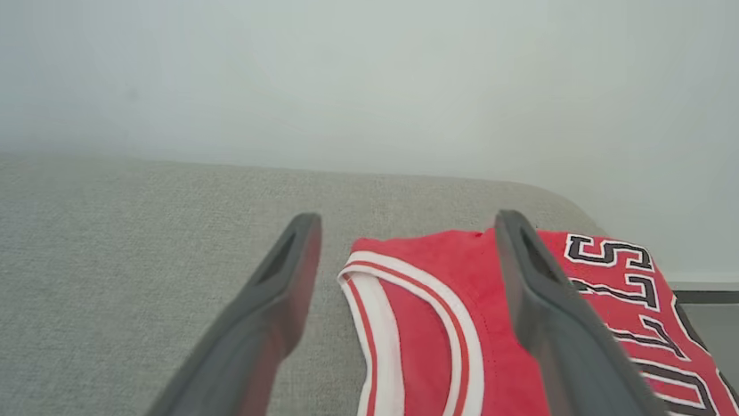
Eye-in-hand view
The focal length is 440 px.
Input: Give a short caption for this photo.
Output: Gripper over a red sports garment
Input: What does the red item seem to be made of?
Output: fabric
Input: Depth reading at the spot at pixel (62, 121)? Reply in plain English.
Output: I'd estimate 0.547m.
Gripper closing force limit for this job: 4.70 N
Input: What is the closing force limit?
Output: 4.70 N
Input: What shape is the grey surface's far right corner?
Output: rounded
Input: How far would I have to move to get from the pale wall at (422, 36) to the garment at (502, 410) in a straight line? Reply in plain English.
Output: It's about 0.422m.
